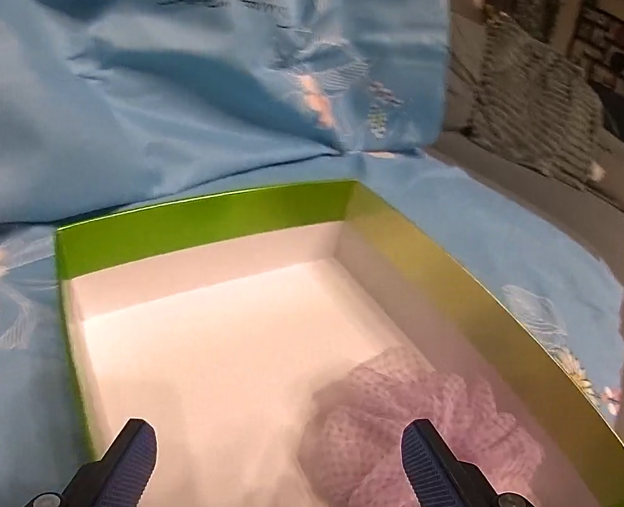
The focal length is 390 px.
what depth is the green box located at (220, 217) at Roughly 23.8cm
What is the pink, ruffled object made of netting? It is a mesh bath puff.
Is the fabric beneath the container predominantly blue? Yes, it is.
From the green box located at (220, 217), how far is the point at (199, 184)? Roughly 17.1cm
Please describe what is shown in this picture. A gripper is positioned over an open green and white box that holds a pink mesh bath puff and rests on blue patterned fabric.
